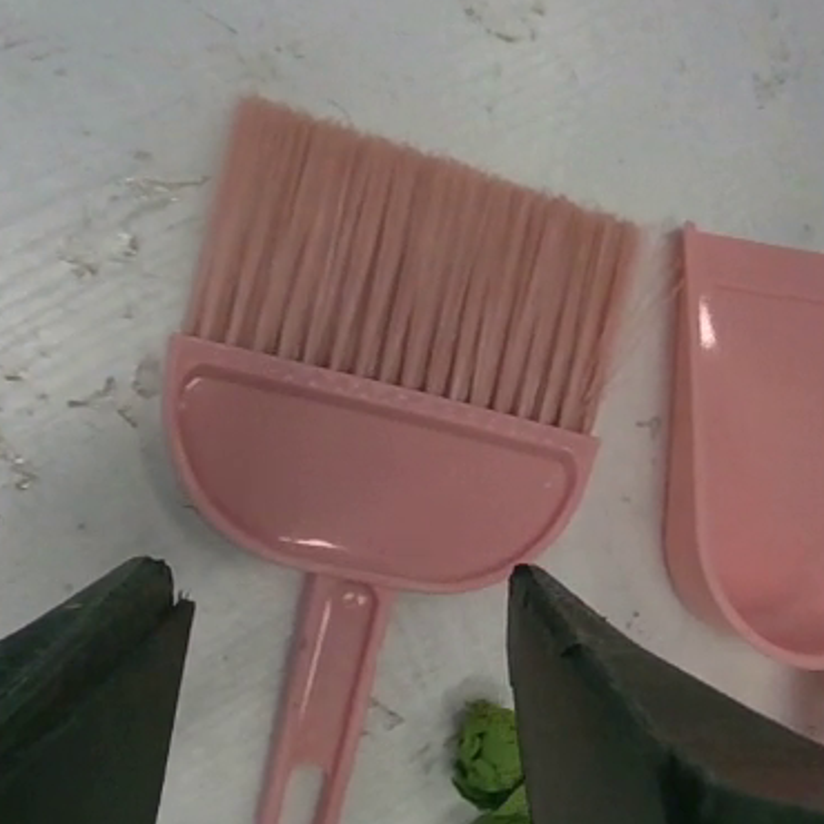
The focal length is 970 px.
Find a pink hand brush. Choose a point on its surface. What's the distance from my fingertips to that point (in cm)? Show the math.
Where the fingertips would meet: at (337, 580), depth ≈ 14.9 cm
Pink hand brush: at (386, 357), depth ≈ 26.0 cm
Forward = object depth - fingertip depth = 26.0 - 14.9 = 11.1 cm
Right of the fingertips ≈ 0.9 cm
Down from the fingertips ≈ -4.7 cm
Distance = √(forward² + right² + down²) = √(11.1² + 0.9² + (-4.7)²) = 12.1 cm
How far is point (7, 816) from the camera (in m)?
0.082
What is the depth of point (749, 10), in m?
0.286
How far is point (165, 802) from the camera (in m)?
0.255
